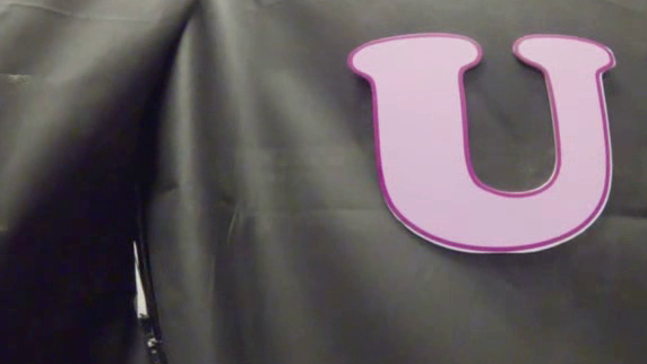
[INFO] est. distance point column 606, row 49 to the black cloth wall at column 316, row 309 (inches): 20.1
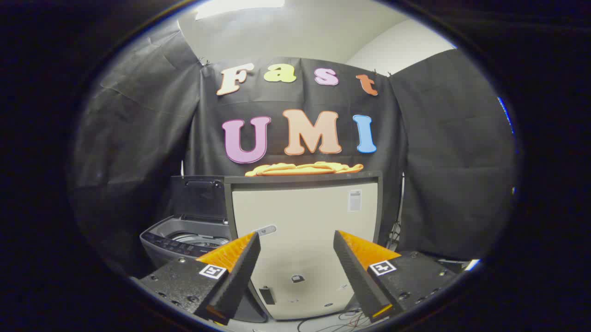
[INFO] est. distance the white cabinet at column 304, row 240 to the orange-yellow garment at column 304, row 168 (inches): 7.6
